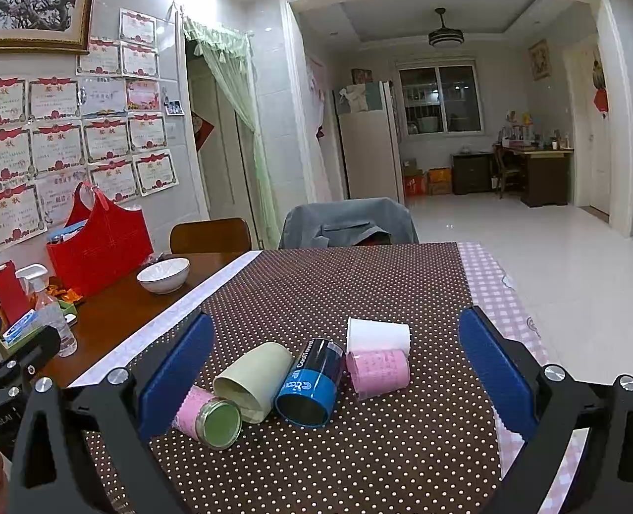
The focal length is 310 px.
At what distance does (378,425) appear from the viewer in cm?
31.6

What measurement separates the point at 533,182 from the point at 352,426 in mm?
3815

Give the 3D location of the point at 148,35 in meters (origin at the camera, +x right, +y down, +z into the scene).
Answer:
(-0.952, -1.161, 1.145)

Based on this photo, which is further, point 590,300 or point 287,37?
point 287,37

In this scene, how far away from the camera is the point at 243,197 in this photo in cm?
258.4

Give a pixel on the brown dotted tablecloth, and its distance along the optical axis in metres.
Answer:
(335, 464), 0.274 metres

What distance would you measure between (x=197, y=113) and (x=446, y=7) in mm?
3175

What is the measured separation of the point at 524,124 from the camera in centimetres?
363.8

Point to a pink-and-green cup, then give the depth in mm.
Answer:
(208, 417), 292 mm

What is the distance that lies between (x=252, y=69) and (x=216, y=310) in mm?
2356

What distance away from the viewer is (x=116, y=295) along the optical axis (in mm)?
804

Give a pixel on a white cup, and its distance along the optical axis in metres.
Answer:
(377, 335), 0.395 metres

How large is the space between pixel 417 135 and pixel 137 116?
4.33m

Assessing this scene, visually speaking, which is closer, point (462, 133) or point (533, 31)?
point (533, 31)

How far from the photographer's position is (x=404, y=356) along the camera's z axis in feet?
1.16

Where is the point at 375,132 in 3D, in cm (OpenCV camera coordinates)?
(73.7, -155.3, 357.0)

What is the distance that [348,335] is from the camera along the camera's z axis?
40.0 cm

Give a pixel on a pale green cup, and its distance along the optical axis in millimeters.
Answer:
(252,380), 334 millimeters

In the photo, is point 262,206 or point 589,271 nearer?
point 589,271

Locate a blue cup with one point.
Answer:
[310, 382]

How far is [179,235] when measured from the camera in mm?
1276

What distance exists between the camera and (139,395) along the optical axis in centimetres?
6.8

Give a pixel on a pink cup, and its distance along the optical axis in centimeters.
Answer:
(379,373), 34.1 centimeters
